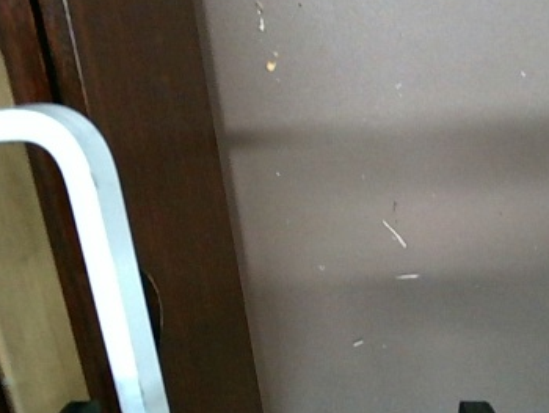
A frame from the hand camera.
Q: is the surface at (513, 344) more distant from the lens than the white bar handle at (112, 259)
A: yep
Q: the surface at (344, 407) or the surface at (515, 8) nearer to camera
A: the surface at (515, 8)
Q: How far is it from the surface at (210, 85) over to the white bar handle at (112, 259)? (Unit: millimetres)
A: 164 millimeters
